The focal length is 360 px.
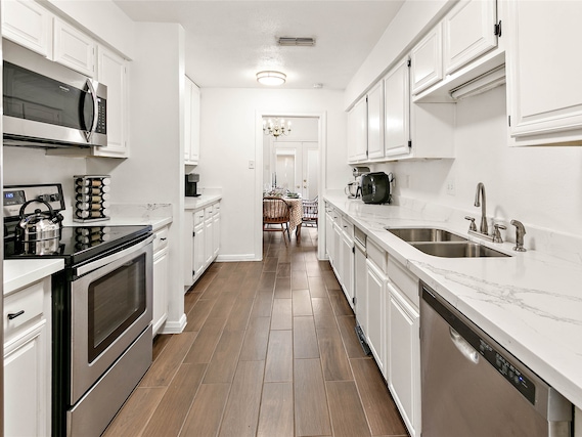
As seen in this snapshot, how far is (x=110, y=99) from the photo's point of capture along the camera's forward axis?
99.3 inches

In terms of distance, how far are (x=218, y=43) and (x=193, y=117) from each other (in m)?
1.35

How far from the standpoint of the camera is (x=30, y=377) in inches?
52.2

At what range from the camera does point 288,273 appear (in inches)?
178

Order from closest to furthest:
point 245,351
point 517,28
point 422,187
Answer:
point 517,28 → point 245,351 → point 422,187

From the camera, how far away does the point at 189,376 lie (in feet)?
7.22

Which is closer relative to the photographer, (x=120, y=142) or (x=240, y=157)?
(x=120, y=142)

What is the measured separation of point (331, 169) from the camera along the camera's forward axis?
5123 mm

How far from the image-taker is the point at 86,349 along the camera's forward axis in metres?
1.56

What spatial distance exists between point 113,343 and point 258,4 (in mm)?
2379

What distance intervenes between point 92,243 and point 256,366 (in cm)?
123

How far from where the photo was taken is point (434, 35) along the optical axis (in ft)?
6.71

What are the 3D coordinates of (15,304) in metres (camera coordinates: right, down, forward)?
(-0.92, 0.29, 1.24)

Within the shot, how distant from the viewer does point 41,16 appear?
1.91 meters

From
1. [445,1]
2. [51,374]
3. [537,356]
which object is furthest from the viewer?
[445,1]

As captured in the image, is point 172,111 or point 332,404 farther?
point 172,111

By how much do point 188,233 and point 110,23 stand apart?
6.35 ft

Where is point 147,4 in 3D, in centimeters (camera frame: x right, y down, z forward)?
(-100, -149, 255)

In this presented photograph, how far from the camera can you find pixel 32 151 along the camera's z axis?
222 centimetres

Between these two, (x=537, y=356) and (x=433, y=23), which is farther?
(x=433, y=23)

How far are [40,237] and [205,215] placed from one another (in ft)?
8.32

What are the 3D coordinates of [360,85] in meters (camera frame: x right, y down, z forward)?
(0.77, -1.46, 3.93)

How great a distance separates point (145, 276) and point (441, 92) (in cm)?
215
